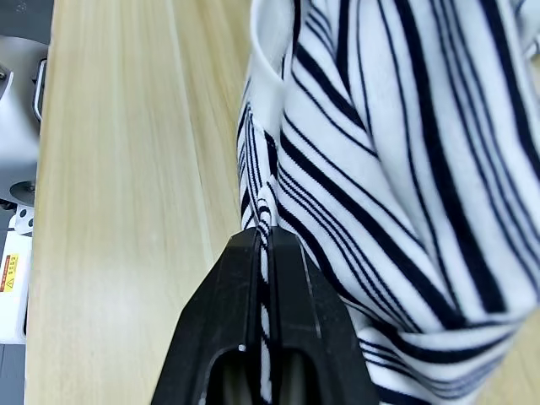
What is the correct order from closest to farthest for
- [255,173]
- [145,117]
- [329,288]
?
[329,288]
[255,173]
[145,117]

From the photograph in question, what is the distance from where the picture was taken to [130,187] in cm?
14.1

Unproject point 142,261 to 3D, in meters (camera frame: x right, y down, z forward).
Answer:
(-0.063, 0.022, 0.126)

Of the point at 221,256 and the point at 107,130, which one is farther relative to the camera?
the point at 107,130

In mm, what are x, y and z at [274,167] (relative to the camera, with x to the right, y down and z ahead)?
(2, -20, 102)

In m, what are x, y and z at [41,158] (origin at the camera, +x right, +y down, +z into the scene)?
(-0.144, -0.037, 0.161)

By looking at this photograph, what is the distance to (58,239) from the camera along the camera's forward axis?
139 millimetres

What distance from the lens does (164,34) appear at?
0.582 feet

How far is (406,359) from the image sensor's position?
0.234ft

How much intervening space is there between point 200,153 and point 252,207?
0.06 meters

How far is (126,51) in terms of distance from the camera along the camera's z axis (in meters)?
0.18

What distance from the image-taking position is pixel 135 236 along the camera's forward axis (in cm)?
13.1

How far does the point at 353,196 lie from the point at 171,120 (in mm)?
121

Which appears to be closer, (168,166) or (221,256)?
(221,256)

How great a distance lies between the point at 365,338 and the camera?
0.07m

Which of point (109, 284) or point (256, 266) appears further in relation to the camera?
point (109, 284)

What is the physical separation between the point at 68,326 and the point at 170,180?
3.32 inches

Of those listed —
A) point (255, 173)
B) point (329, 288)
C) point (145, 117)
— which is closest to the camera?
point (329, 288)

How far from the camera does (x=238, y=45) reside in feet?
0.52

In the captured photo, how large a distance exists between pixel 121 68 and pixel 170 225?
12.6 centimetres

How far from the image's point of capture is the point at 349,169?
82 mm

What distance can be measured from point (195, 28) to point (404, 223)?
18.6cm

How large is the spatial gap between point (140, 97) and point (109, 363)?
149mm
